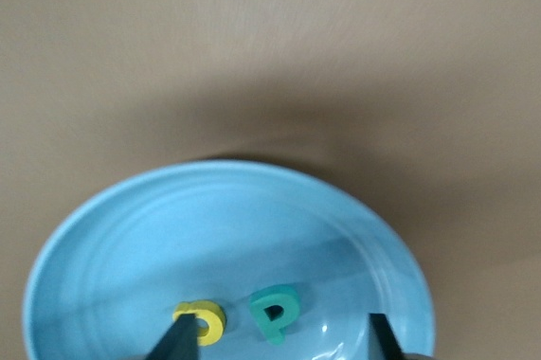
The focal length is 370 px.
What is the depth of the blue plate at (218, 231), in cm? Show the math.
Real span ≈ 18.2 cm
Edges: (27, 286), (426, 286)
Span in pixels = 426 - 27 = 399 px
Depth = focal length × real span / span in pixels = 370 × 18.2 / 399 = 16.9 cm
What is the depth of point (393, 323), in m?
0.19
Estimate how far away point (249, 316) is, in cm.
19.9
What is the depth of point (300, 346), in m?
0.21
